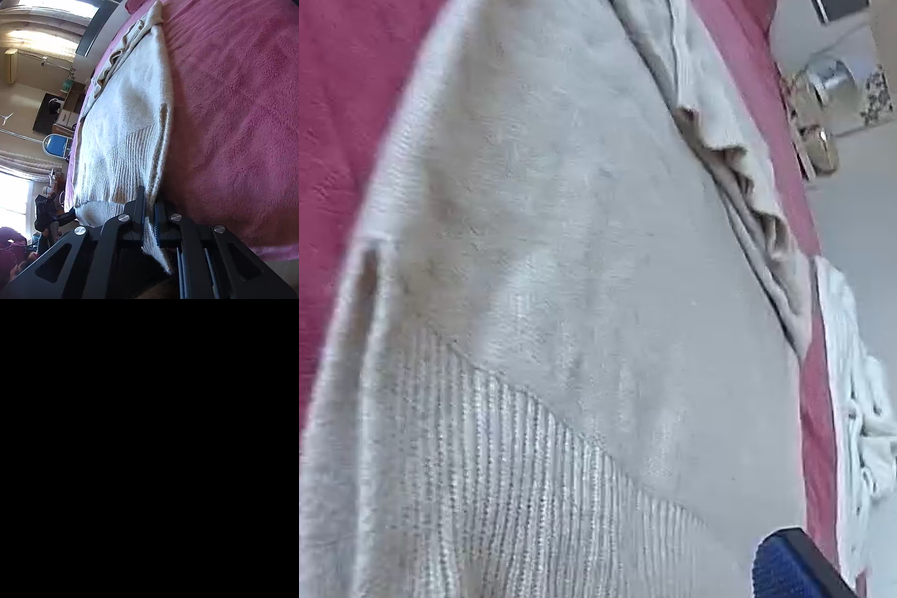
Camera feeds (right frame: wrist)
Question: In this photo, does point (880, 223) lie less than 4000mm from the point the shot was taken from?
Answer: yes

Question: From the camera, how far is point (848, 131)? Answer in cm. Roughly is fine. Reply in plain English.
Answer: The z-distance from the camera to point (848, 131) is 232cm.

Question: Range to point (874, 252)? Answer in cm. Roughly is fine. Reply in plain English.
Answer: Point (874, 252) has a depth from the camera of 207cm.

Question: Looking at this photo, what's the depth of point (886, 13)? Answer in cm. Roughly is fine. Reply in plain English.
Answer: Relative to the camera, point (886, 13) sits at a depth of 203cm.

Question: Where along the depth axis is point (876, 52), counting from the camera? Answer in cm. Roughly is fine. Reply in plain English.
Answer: The z-distance from the camera to point (876, 52) is 214cm.

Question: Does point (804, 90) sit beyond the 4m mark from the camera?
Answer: no

